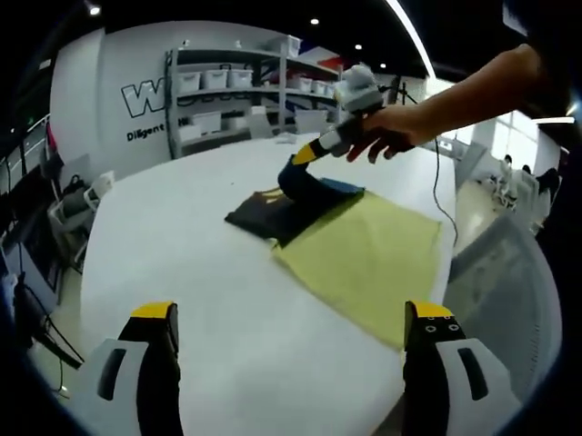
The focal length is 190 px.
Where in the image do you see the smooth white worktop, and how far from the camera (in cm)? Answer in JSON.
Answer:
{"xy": [191, 272], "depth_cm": 26.4}

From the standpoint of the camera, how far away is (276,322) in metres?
0.207

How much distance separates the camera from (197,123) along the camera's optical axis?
1.897 metres

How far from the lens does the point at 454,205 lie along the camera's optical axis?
0.484 metres

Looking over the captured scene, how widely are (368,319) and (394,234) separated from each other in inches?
8.12

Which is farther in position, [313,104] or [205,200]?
[313,104]

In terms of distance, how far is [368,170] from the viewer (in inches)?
27.89

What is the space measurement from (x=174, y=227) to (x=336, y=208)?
36.6 centimetres

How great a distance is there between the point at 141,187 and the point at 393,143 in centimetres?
80.2

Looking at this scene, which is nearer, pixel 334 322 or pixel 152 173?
pixel 334 322

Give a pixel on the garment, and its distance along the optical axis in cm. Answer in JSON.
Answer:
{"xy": [289, 207], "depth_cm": 42.9}

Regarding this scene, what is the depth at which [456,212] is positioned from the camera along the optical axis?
0.450 m

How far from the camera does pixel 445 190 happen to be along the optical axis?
596 mm

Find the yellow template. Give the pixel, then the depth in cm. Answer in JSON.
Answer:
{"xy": [364, 254], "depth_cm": 30.7}

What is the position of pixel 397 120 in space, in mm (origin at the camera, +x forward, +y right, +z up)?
(219, 145, 137)

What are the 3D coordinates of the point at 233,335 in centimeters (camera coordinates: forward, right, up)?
(18.6, -7.1, -13.8)

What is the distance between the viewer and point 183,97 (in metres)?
1.766

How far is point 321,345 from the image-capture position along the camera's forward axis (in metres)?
0.181

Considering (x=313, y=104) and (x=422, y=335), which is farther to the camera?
(x=313, y=104)

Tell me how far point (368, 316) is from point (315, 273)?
10.0 centimetres
